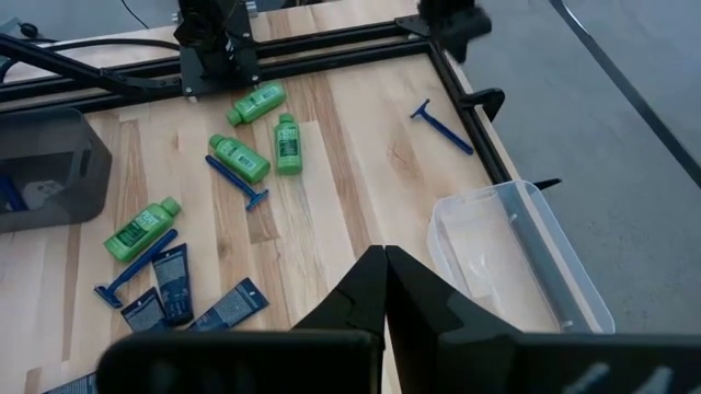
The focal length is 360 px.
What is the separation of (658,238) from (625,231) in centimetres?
13.1

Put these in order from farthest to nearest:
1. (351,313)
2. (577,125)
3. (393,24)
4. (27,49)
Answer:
(577,125) → (393,24) → (27,49) → (351,313)

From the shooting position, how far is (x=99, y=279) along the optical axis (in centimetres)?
45.2

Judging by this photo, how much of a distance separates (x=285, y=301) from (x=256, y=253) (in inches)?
2.99

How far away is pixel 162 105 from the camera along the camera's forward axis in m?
0.585

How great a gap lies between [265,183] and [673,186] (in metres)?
1.890

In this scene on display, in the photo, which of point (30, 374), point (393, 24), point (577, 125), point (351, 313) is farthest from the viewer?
point (577, 125)

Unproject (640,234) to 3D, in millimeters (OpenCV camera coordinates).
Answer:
(1198, 152, 1460)

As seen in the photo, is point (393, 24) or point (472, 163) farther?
point (393, 24)

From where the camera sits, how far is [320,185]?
0.524 m

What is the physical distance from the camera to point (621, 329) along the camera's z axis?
1.277 meters

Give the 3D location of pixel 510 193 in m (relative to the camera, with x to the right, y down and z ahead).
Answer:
(0.208, -0.006, 0.462)

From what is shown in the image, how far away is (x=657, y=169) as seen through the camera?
63.91 inches

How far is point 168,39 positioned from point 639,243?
5.820 ft

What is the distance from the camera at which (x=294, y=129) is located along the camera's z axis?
1.769 ft

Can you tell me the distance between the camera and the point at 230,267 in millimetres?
465

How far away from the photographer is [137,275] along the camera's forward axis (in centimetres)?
45.5

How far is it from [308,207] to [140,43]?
46.0 centimetres

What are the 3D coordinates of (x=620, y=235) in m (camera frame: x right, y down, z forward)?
(1.112, 0.156, 1.455)

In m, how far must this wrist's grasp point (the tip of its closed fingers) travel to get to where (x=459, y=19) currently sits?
0.360

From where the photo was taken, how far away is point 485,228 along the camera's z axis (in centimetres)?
49.5

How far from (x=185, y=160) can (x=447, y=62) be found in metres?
0.463

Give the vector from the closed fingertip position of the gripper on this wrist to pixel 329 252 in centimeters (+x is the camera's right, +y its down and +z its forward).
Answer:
(-4.0, 5.4, 37.0)

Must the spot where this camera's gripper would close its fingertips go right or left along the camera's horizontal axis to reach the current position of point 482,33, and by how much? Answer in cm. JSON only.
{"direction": "right", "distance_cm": 12.8}

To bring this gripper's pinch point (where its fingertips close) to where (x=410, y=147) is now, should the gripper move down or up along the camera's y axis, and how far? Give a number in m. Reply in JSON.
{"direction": "up", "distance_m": 0.098}

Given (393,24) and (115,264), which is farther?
(393,24)

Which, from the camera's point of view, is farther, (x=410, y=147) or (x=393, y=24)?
(x=393, y=24)
